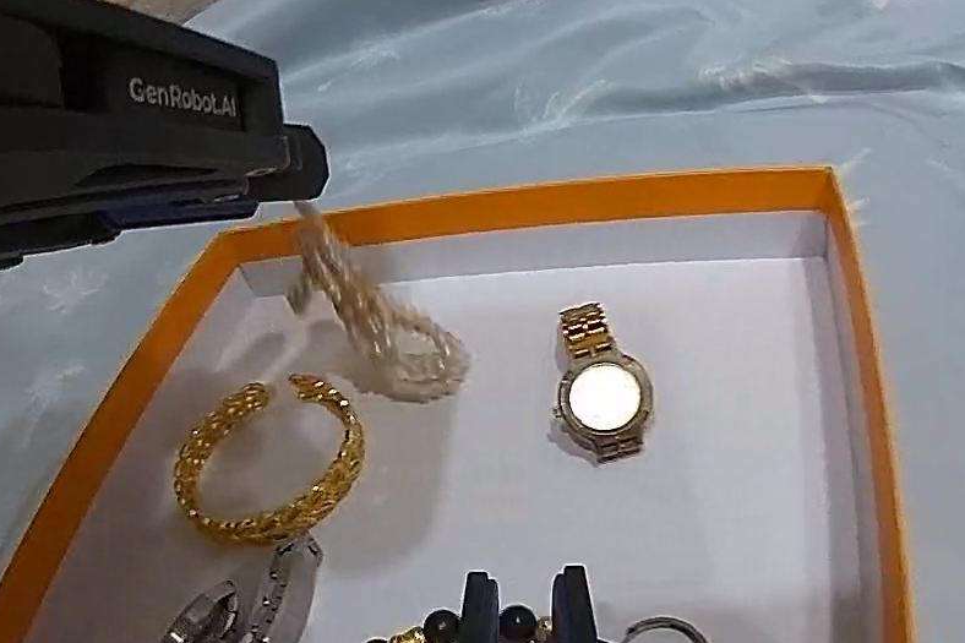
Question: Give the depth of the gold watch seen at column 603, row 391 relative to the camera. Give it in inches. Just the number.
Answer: 7.1

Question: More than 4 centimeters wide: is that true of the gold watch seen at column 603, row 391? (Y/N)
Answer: N.

